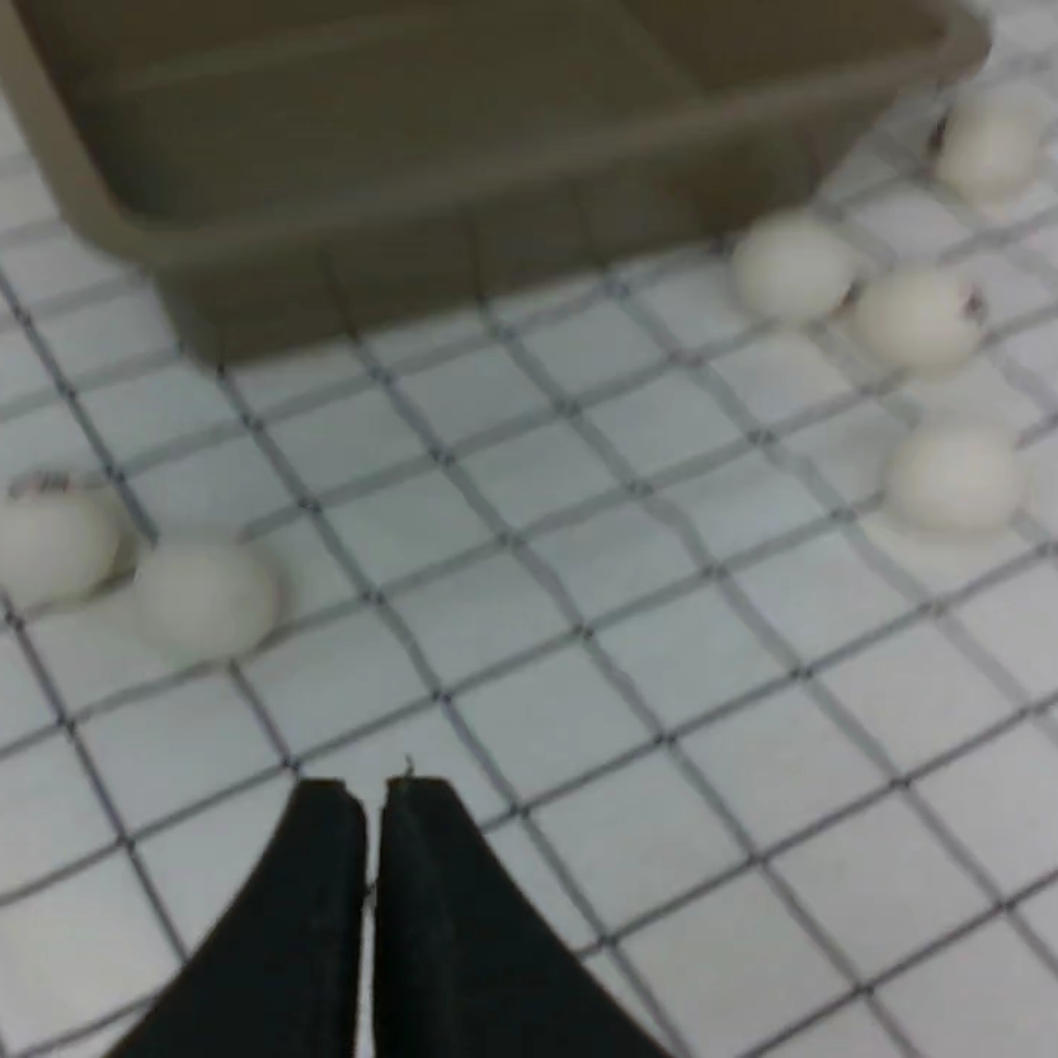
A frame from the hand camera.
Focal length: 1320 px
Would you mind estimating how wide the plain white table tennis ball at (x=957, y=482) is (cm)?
roughly 4.5 cm
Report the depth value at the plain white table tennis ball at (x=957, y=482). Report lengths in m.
roughly 0.430 m
